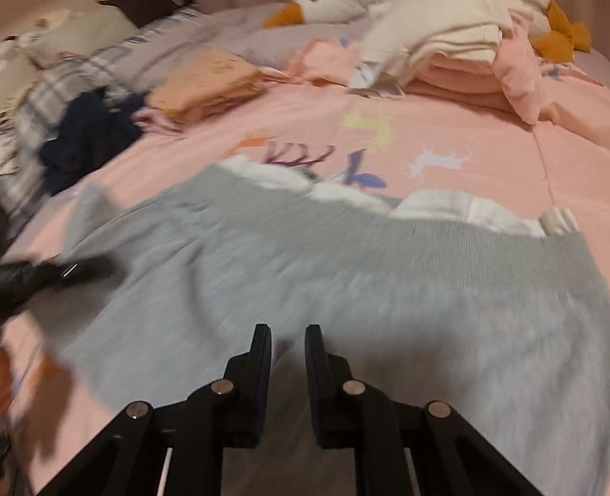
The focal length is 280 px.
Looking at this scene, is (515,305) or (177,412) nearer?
(177,412)

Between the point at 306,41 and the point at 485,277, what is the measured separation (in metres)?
0.47

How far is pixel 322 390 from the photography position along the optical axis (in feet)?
0.26

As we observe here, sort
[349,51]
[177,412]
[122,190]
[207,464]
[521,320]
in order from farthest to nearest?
[349,51] > [122,190] > [521,320] > [177,412] > [207,464]

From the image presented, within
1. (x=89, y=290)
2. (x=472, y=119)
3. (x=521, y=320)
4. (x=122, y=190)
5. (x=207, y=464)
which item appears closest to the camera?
(x=207, y=464)

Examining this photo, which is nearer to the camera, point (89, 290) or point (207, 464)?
point (207, 464)

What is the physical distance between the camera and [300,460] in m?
0.09

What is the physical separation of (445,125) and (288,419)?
323mm

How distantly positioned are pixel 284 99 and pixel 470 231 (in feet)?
1.09

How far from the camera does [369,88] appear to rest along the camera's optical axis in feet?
1.08

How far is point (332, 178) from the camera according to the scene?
240 millimetres

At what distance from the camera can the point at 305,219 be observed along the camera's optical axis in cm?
19.4

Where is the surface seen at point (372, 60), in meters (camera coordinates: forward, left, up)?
(0.312, -0.094, 0.256)

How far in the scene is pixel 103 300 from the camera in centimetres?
16.2

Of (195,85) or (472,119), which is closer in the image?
(472,119)

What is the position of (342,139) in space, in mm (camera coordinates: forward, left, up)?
(284, -41, 116)

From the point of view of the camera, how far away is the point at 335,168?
0.25 metres

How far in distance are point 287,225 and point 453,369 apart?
0.14 m

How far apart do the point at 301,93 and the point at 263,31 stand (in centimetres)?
28.6

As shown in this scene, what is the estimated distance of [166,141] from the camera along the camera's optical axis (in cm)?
38.3

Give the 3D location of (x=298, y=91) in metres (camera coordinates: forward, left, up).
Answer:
(0.391, 0.007, 0.245)

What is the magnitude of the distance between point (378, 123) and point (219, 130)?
21.0cm

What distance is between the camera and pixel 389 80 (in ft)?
1.04
